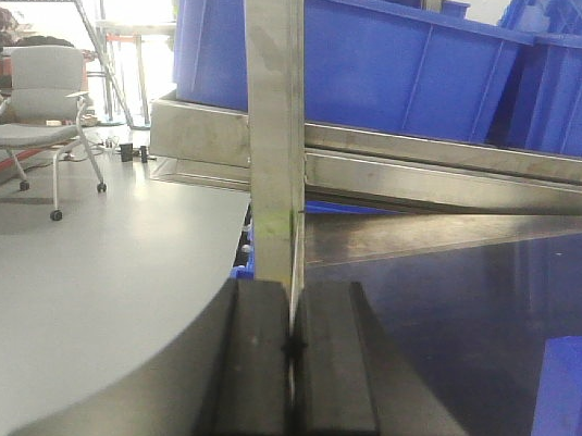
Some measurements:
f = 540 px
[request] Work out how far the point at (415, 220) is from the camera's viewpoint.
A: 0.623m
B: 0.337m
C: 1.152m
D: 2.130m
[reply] A
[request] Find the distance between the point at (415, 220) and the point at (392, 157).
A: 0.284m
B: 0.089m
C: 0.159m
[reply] B
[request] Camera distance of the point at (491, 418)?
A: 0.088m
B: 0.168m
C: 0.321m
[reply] C
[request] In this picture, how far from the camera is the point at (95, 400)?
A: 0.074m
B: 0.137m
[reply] A
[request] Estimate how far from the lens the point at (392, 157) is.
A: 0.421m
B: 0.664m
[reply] B
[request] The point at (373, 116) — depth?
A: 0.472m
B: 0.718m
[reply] B
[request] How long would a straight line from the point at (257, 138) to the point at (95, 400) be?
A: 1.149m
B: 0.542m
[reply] B
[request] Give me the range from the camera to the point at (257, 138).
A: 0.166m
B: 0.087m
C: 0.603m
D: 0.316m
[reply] C
